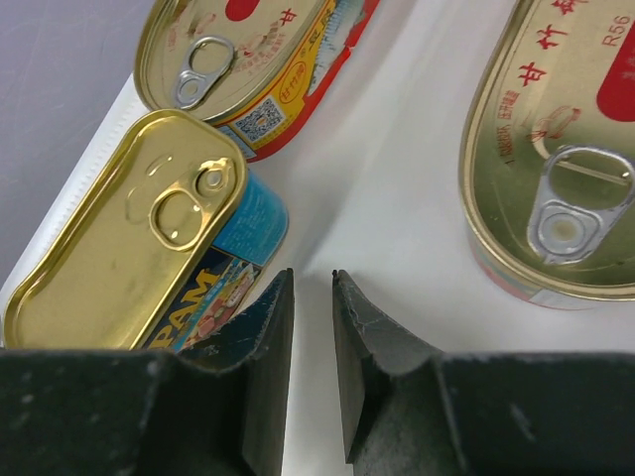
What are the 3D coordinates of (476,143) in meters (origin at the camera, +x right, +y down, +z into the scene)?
(0.044, -0.027, 0.108)

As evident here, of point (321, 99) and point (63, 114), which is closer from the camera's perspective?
point (321, 99)

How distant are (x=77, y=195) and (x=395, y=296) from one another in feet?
0.555

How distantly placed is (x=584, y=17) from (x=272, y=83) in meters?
0.096

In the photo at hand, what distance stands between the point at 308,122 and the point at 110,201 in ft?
0.289

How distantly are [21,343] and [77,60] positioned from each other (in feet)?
1.532

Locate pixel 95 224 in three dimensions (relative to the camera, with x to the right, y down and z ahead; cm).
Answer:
(-7.6, -0.5, 13.1)

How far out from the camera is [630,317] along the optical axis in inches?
4.59

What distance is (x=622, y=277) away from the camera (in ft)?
0.291

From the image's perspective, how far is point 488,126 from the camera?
0.354 ft

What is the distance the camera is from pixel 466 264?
0.137 m

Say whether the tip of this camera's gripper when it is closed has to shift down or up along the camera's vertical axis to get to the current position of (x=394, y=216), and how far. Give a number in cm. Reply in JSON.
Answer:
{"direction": "up", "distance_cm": 2.6}

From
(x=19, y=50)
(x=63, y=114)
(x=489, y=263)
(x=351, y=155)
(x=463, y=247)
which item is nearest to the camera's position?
(x=489, y=263)

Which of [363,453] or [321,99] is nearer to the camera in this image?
[363,453]

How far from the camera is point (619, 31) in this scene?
10.2cm

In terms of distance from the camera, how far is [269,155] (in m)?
0.174

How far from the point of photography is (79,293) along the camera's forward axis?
4.99 inches

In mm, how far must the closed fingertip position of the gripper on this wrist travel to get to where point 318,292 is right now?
5

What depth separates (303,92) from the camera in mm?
157

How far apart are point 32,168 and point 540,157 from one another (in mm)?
565

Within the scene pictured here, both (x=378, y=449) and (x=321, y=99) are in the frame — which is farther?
(x=321, y=99)

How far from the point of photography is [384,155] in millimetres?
158

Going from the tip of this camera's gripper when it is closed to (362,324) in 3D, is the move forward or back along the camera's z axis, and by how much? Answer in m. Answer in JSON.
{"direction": "back", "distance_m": 0.057}

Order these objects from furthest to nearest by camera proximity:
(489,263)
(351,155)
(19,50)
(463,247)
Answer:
(19,50) > (351,155) > (463,247) > (489,263)

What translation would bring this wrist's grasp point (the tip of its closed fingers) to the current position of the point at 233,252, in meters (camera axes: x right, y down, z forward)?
(-0.026, -0.012, -0.019)

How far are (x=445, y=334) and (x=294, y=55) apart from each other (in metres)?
0.113

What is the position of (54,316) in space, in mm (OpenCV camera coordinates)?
(-88, 26, 128)
